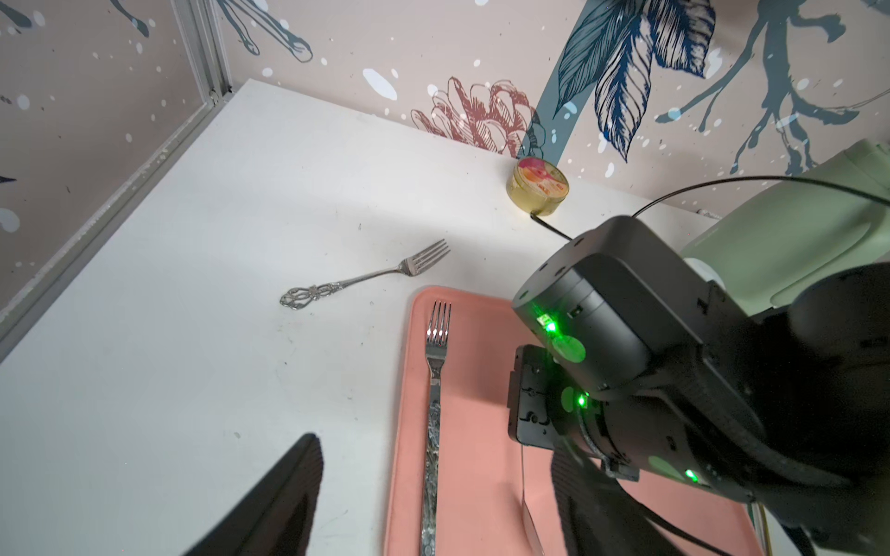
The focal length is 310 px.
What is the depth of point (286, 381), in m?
0.293
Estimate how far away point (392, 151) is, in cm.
52.3
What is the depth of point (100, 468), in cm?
22.9
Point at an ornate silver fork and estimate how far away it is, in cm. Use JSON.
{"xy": [362, 280], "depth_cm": 37.2}
